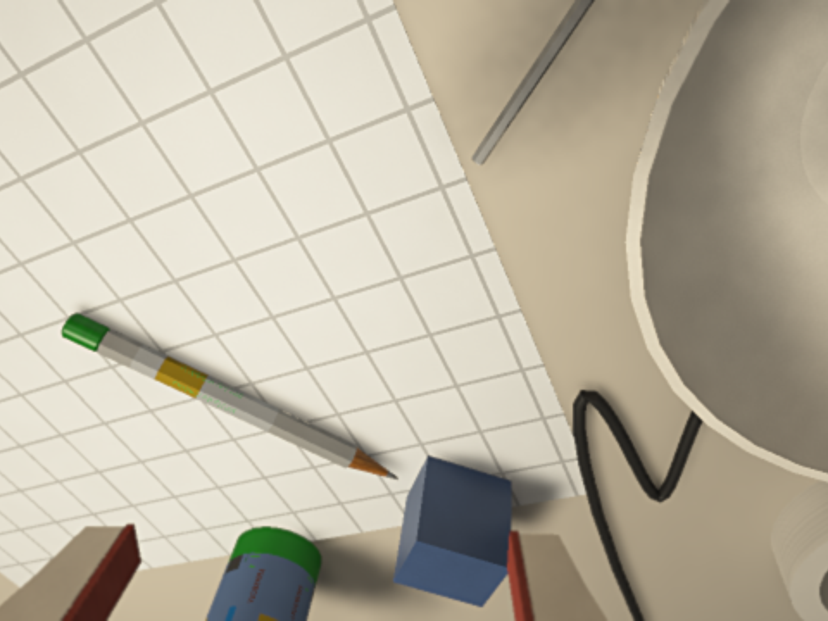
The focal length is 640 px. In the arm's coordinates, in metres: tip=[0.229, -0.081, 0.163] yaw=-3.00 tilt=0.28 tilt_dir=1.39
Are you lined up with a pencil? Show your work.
Pencil: at (218, 394)
Going straight down, the gripper lands at: (409, 219)
Offset right in the picture ≈ -0.077 m
Offset up in the picture ≈ -0.078 m
Picture right, in the arm's axes = (cos(yaw), sin(yaw)) = (cos(-3.00), sin(-3.00)) = (-0.990, -0.141)
Picture up, in the arm's axes = (-sin(yaw), cos(yaw)) = (0.141, -0.990)
Move = offset right × picture right + offset up × picture up = -0.077 × (-0.990, -0.141) + (-0.078) × (0.141, -0.990) = (0.065, 0.088) m
New position = tip + move = (0.229, -0.081) + (0.065, 0.088) = (0.294, 0.007) m
Length of the move = √(0.065² + 0.088²) = 0.109 m
Lined up (within 0.02 m)? 0.109 ≥ 0.02, so no
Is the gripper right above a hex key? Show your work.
Hex key: at (532, 78)
Going straight down, the gripper lands at: (409, 219)
Offset right in the picture ≈ 0.035 m
Offset up in the picture ≈ 0.047 m
Picture right, in the arm's axes = (cos(yaw), sin(yaw)) = (cos(-3.00), sin(-3.00)) = (-0.990, -0.141)
Picture up, in the arm's axes = (-sin(yaw), cos(yaw)) = (0.141, -0.990)
Move = offset right × picture right + offset up × picture up = 0.035 × (-0.990, -0.141) + 0.047 × (0.141, -0.990) = (-0.028, -0.051) m
New position = tip + move = (0.229, -0.081) + (-0.028, -0.051) = (0.201, -0.132) m
Length of the move = √((-0.028)² + (-0.051)²) = 0.058 m
Lined up (within 0.02 m)? 0.058 ≥ 0.02, so no
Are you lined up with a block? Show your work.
Block: at (456, 532)
Going straight down, the gripper lands at: (409, 219)
Offset right in the picture ≈ 0.021 m
Offset up in the picture ≈ -0.118 m
Picture right, in the arm's axes = (cos(yaw), sin(yaw)) = (cos(-3.00), sin(-3.00)) = (-0.990, -0.141)
Picture up, in the arm's axes = (-sin(yaw), cos(yaw)) = (0.141, -0.990)
Move = offset right × picture right + offset up × picture up = 0.021 × (-0.990, -0.141) + (-0.118) × (0.141, -0.990) = (-0.037, 0.114) m
New position = tip + move = (0.229, -0.081) + (-0.037, 0.114) = (0.192, 0.033) m
Length of the move = √((-0.037)² + 0.114²) = 0.120 m
Lined up (within 0.02 m)? 0.120 ≥ 0.02, so no
